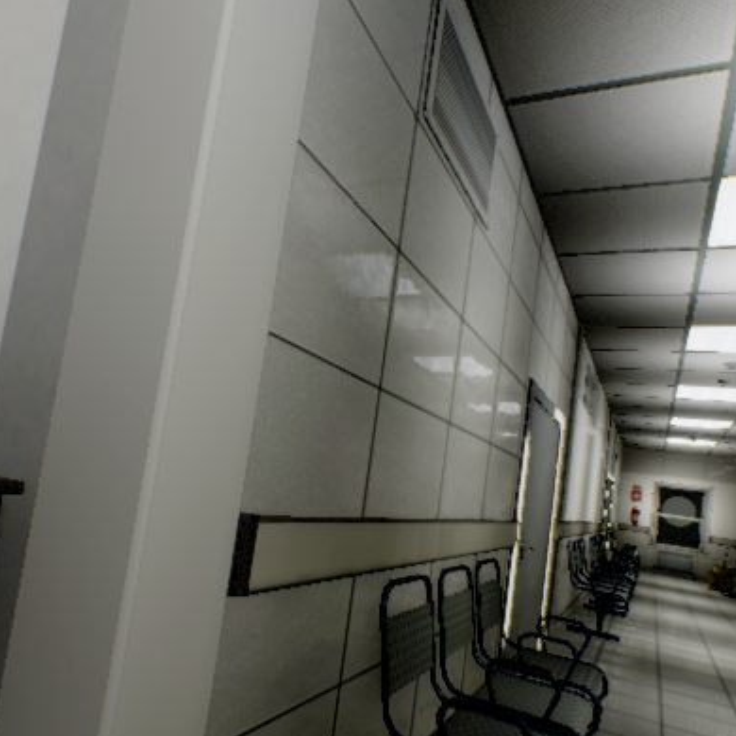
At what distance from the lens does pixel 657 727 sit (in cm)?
391

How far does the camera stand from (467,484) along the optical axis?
10.2ft

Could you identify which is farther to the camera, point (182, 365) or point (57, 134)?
point (57, 134)

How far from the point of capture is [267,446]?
1452mm

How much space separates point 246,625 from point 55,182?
1.15m

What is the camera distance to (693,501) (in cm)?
1662

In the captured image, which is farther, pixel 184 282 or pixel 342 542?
pixel 342 542

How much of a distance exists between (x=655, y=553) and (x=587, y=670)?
15.1m

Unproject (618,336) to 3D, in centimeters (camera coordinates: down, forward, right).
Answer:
(-31, 701, 274)

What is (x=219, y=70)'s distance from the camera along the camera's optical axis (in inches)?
47.9

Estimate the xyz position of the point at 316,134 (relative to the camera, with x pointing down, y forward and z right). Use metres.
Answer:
(-0.60, 1.61, -0.14)

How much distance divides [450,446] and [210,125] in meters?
1.94

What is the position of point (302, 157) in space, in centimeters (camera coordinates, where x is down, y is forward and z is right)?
(-52, 156, -17)

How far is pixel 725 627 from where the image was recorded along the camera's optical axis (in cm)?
870

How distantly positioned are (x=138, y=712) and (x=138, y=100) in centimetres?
123

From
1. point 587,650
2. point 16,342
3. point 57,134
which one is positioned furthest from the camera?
point 587,650

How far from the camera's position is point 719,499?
16260 millimetres

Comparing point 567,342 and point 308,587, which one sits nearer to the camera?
point 308,587

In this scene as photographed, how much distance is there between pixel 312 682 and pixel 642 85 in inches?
116

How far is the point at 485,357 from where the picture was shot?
3.30 meters

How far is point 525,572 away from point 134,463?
4.26 meters

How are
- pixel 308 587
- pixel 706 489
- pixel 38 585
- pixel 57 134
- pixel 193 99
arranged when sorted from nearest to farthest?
pixel 38 585, pixel 193 99, pixel 57 134, pixel 308 587, pixel 706 489

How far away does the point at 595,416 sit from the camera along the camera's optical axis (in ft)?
30.4
